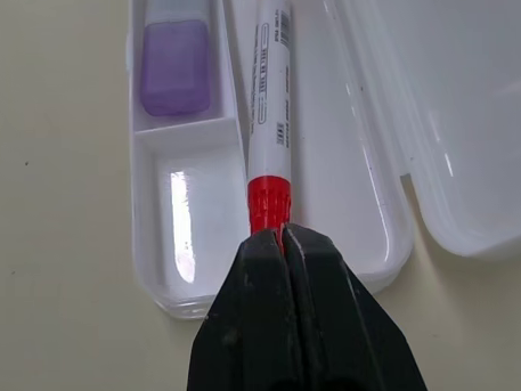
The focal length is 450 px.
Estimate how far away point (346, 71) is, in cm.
17.4
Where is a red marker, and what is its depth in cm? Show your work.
Position in the image: (269, 152)
Edge pixels: (251, 106), (289, 106)
Size in pixels = 289 - 251 = 38 px
True size ≈ 1.3 cm
Distance from the camera = focal length * true size / size in pixels = 450 * 1.3 / 38 = 15.4 cm
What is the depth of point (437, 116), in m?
0.158
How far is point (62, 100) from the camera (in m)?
0.186
